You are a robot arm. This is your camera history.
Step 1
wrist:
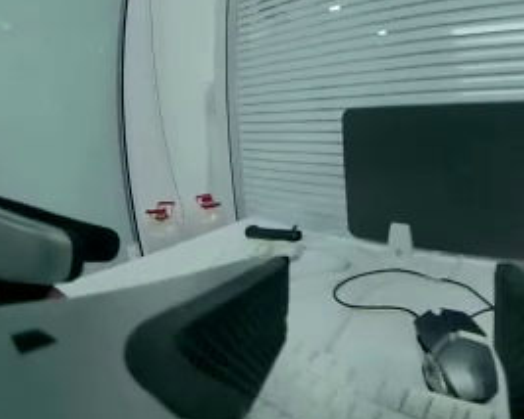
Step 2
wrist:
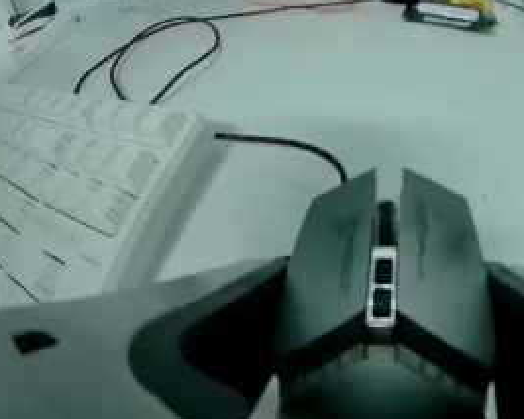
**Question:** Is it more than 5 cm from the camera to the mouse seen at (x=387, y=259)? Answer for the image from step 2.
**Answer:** yes

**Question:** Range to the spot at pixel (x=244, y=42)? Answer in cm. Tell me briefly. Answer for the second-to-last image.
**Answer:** Looks like 69.8 cm.

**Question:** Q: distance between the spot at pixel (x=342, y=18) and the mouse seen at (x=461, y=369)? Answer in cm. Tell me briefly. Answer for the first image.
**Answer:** Roughly 58.0 cm.

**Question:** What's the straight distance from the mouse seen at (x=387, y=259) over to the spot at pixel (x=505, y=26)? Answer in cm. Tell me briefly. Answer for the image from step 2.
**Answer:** roughly 29.3 cm

